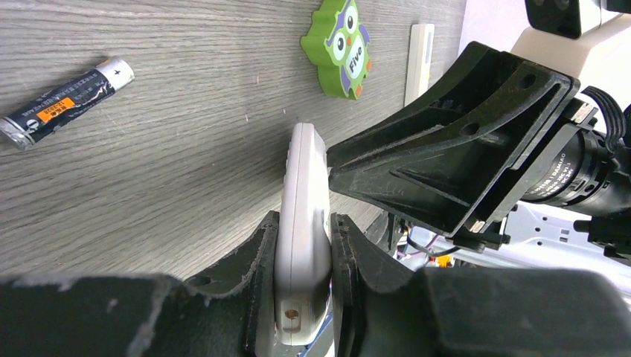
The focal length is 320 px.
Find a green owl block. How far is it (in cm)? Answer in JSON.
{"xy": [334, 44], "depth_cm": 20.7}
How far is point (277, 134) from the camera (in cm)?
20.6
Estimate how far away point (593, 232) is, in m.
0.241
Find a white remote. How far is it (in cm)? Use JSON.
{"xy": [303, 242], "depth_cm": 11.3}
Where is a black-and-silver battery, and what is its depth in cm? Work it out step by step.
Position in the image: (66, 102)
Endpoints: (8, 137), (130, 68)
Apparent size = √((130 − 8)² + (137 − 68)²) = 140 px
Real size ≈ 4.1 cm
Depth = focal length × real size / apparent size = 320 × 4.1 / 140 = 9.4 cm
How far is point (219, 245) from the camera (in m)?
0.183
